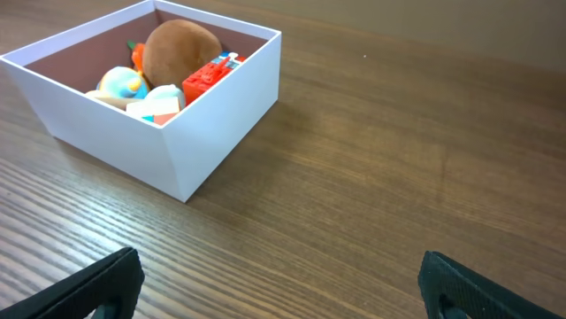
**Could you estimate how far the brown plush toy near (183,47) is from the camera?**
about 31.5 centimetres

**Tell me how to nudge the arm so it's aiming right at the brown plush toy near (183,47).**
left 10.9 centimetres, up 5.2 centimetres

